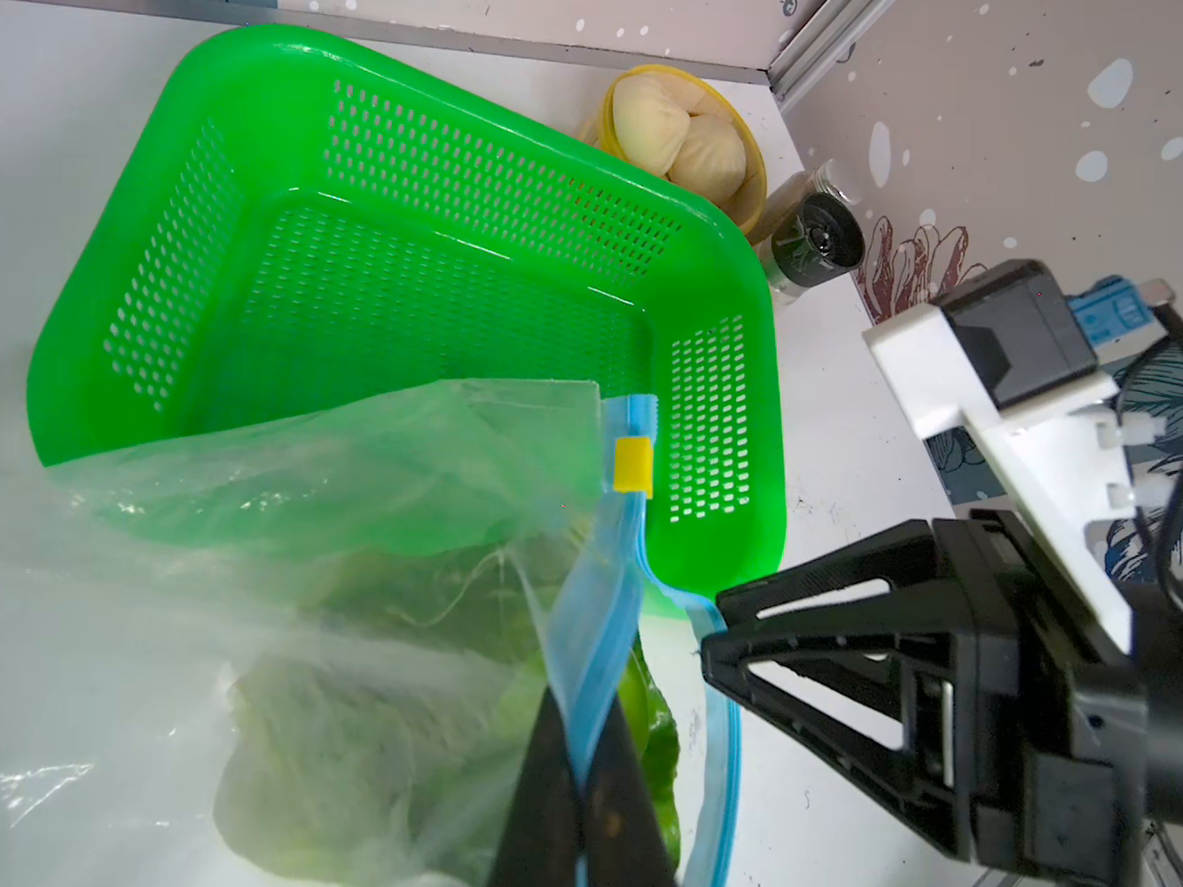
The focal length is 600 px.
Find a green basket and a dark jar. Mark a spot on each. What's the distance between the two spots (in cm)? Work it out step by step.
Green basket: at (237, 58), depth ≈ 31.3 cm
Dark jar: at (818, 243), depth ≈ 43.8 cm
Offset across the image ≈ 36.4 cm
Depth offset = 43.8 − 31.3 = 12.5 cm
Distance = √(offset across the image² + depth offset²) = √(36.4² + 12.5²) = 38.5 cm
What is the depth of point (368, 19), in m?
0.514
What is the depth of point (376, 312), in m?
0.397
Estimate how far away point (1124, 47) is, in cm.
48.6
